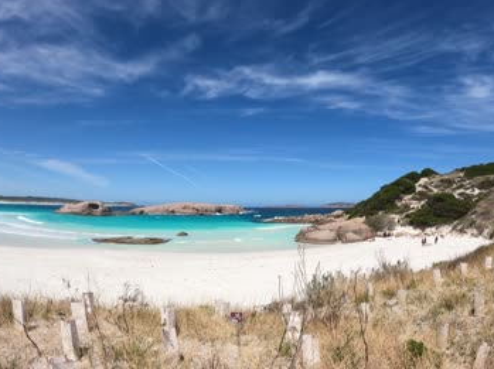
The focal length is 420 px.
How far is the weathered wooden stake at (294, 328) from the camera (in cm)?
479.7
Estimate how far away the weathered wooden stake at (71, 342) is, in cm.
394.3
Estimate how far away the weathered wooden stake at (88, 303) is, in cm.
510.4
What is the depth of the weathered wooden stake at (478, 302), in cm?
602.0
